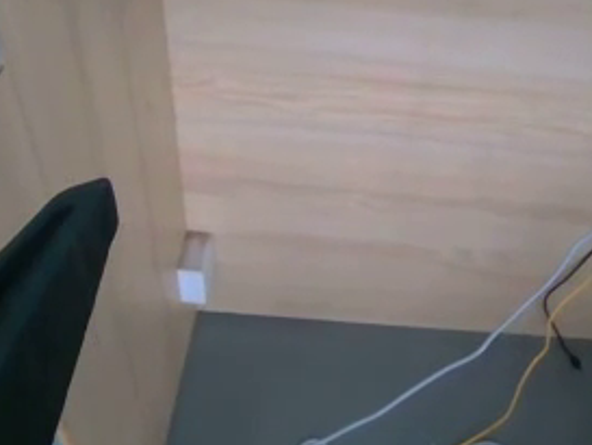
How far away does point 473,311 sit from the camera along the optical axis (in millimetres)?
1305

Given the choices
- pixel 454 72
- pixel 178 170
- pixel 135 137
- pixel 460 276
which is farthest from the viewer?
pixel 460 276

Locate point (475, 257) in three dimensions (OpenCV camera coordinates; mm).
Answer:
(303, 59, 1200)

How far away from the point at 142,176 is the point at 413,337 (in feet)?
2.124

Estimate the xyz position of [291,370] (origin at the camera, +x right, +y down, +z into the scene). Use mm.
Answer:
(-3, 260, 1285)

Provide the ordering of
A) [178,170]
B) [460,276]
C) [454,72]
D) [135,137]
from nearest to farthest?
1. [135,137]
2. [454,72]
3. [178,170]
4. [460,276]

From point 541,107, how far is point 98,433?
689 mm

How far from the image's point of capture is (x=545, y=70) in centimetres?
93.0

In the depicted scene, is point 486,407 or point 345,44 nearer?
point 345,44

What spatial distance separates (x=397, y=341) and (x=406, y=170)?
0.385 m

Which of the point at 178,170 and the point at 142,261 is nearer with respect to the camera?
the point at 142,261

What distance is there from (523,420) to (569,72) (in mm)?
608

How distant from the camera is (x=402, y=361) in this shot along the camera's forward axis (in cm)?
129.3

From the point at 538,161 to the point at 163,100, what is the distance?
53.4 cm

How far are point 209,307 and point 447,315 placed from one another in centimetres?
43.5

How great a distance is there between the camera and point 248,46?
94.1 centimetres

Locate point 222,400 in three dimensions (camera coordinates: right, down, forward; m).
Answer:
(-0.120, 0.303, 1.247)

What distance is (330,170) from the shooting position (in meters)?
1.083

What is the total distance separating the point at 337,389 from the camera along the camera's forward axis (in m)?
1.259

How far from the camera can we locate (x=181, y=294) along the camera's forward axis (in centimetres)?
116.9

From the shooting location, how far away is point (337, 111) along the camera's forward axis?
1004 mm

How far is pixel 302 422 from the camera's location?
1.224 metres

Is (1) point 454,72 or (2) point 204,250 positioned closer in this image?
(1) point 454,72
